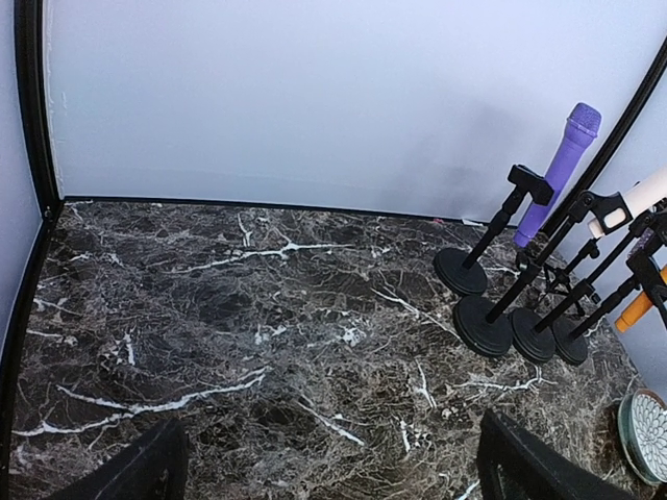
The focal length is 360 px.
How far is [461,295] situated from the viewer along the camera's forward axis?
565 millimetres

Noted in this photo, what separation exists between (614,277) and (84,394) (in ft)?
3.624

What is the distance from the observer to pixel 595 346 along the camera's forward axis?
0.590 m

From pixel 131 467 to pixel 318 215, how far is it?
1.801 feet

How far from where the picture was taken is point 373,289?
1.700 feet

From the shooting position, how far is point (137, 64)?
37.5cm

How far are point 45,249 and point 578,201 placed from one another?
0.693m

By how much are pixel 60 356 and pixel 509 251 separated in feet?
2.692

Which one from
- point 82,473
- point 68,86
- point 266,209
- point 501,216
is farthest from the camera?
point 266,209

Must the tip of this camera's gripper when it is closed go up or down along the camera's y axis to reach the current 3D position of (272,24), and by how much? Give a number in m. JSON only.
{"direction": "up", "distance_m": 0.344}

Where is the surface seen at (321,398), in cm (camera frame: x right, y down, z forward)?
(-0.4, 16.1, 37.2)

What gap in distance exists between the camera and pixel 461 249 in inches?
26.22

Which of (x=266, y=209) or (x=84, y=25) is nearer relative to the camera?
(x=84, y=25)

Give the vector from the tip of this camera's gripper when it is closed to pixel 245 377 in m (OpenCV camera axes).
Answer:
(-0.088, 0.082, 0.271)

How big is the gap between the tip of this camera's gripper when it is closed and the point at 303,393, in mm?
297

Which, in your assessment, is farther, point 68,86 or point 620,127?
point 620,127

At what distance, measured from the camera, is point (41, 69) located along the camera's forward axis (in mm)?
320

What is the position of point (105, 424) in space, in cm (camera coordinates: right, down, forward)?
(-21.2, 16.7, 27.3)

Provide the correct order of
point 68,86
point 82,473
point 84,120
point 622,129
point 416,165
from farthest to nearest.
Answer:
point 622,129
point 416,165
point 84,120
point 68,86
point 82,473

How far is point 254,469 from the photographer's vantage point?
0.969ft

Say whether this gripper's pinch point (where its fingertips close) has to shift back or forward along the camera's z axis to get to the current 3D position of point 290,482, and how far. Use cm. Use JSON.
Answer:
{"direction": "forward", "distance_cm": 20.3}

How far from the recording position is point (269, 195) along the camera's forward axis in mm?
591

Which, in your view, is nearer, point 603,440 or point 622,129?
point 603,440

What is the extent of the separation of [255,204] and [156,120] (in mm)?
210

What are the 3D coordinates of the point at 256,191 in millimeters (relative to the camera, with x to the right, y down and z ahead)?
(-112, -99, 578)

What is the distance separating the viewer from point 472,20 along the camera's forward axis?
438mm

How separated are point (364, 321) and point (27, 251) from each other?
1.590ft
